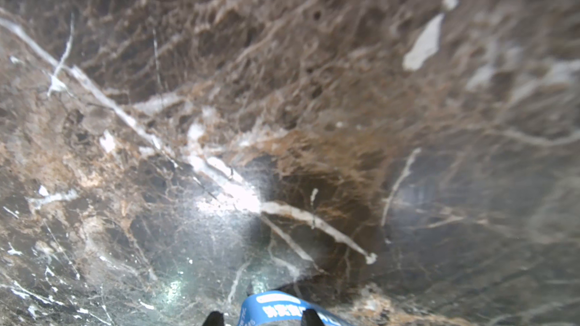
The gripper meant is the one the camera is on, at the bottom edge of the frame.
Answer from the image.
How far forward must the end effector still travel before its fingertips draw level with the blue label strip? Use a full sentence.
Answer: Along where the gripper points, the separation between its tips and the blue label strip is 0.7 in.
